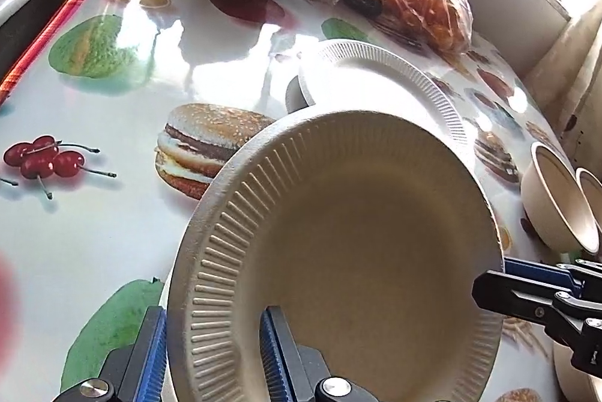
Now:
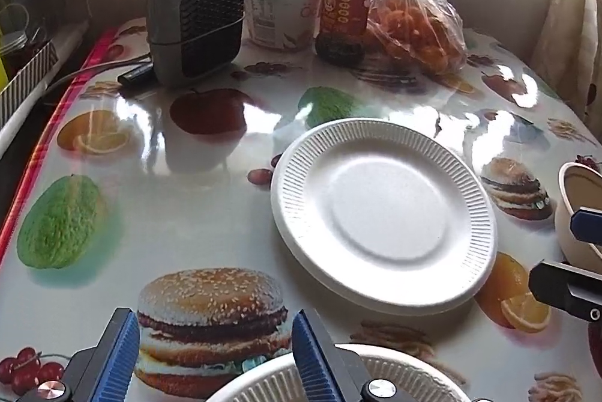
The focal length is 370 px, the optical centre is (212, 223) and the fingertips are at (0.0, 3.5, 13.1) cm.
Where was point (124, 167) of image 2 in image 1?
[162, 22]
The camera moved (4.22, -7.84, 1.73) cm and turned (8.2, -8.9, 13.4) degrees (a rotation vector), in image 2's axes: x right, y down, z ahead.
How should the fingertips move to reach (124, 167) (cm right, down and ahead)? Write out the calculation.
In image 1: (162, 22)
Lens distortion: too large to triangulate
Depth ≈ 29.7 cm
Right of the camera ≈ -7.3 cm
Down from the camera ≈ -4.6 cm
From the fingertips = (right, down, depth) − fingertips = (-7.3, -4.6, 29.7) − (0.0, 3.5, 13.1) = (-7.3, -8.1, 16.6) cm
Between the fingers? no
